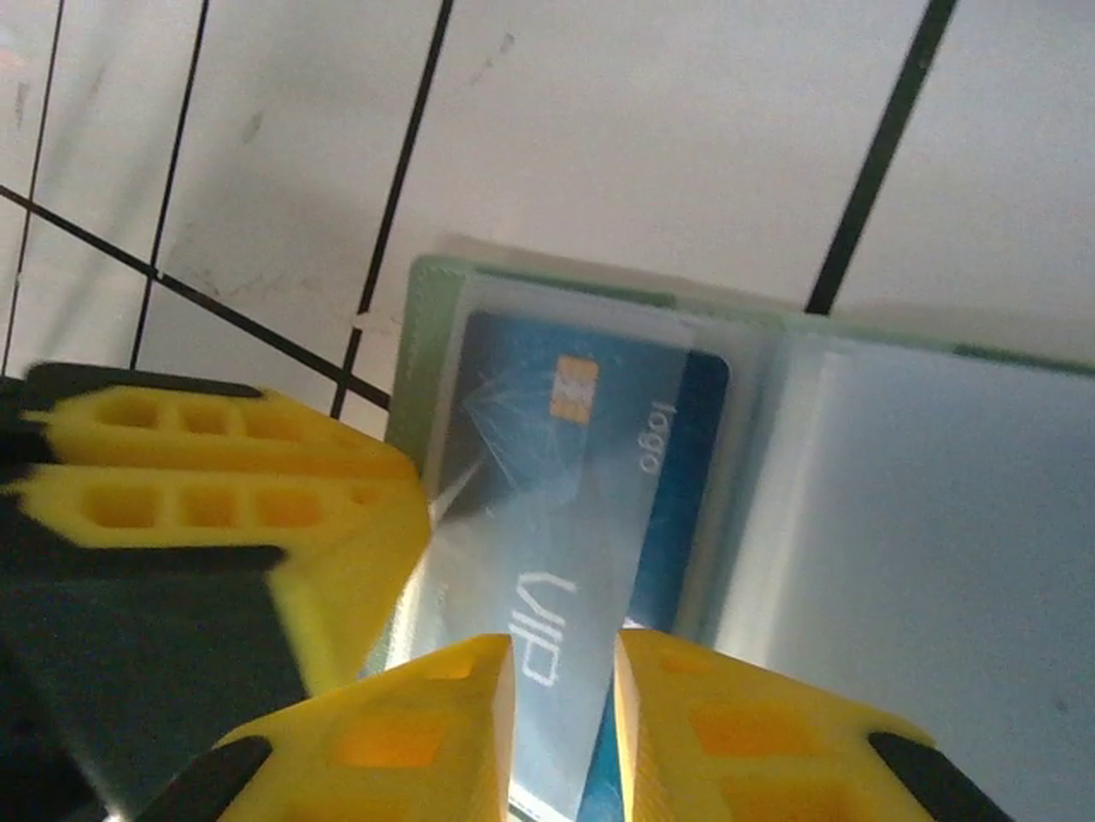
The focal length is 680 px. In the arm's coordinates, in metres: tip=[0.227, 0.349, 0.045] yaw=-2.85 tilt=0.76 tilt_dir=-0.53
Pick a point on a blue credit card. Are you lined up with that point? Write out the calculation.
Blue credit card: at (579, 435)
Where the gripper would land if lowered straight down: (639, 630)
Offset right in the image: about -0.011 m
Offset up in the image: about 0.033 m
Image right, in the arm's axes = (cos(yaw), sin(yaw)) = (cos(-2.85), sin(-2.85)) = (-0.958, -0.287)
Image up, in the arm's axes = (-sin(yaw), cos(yaw)) = (0.287, -0.958)
Move = offset right * image right + offset up * image up = -0.011 * (-0.958, -0.287) + 0.033 * (0.287, -0.958) = (0.020, -0.028) m
Goal = tip + move = (0.227, 0.349) + (0.020, -0.028) = (0.247, 0.321) m
Length of the move = sqrt(0.020^2 + (-0.028)^2) = 0.034 m
Lined up (within 0.02 m)? 0.034 >= 0.02, so no
